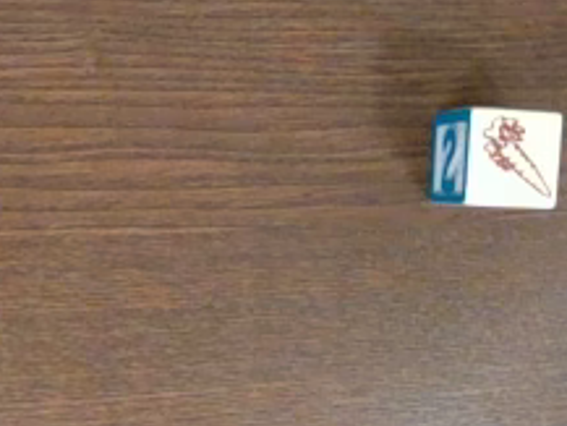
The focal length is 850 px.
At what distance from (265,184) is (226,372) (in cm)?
6.3

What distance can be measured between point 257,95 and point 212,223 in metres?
0.04

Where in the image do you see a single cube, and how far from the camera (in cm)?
(495, 158), 26.3 cm

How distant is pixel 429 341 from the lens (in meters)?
0.29

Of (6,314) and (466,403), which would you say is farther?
(466,403)

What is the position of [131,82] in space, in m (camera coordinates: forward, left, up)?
(0.269, 0.048, 0.041)

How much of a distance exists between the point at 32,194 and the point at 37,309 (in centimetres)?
3.6

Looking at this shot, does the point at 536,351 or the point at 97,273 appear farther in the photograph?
the point at 536,351

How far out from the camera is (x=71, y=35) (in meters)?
0.27

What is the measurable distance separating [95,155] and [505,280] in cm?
14.7

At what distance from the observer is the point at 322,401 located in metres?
0.29

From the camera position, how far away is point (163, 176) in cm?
27.2

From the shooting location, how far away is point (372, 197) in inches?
11.32

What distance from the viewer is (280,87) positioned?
0.28 metres

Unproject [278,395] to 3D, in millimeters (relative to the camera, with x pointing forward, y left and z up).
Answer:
(282, 2, -62)

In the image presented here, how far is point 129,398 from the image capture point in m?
0.27

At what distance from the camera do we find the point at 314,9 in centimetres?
28.1
